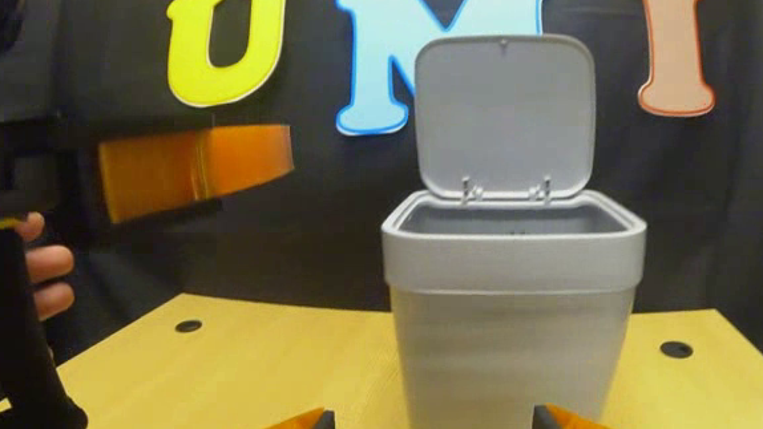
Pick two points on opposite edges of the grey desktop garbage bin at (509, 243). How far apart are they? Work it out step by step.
True size ≈ 17.3 cm
Edges: (384, 256), (642, 256)
Apparent size = 642 - 384 = 258 px
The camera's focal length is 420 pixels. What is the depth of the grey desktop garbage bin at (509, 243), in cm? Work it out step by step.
Distance from the camera = focal length * true size / apparent size = 420 * 17.3 / 258 = 28.2 cm
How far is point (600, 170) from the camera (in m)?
0.638
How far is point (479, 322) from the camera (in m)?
0.283
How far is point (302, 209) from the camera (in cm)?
71.6
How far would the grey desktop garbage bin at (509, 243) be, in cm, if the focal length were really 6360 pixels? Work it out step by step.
Distance from the camera = focal length * true size / apparent size = 6360 * 17.3 / 258 = 426.5 cm
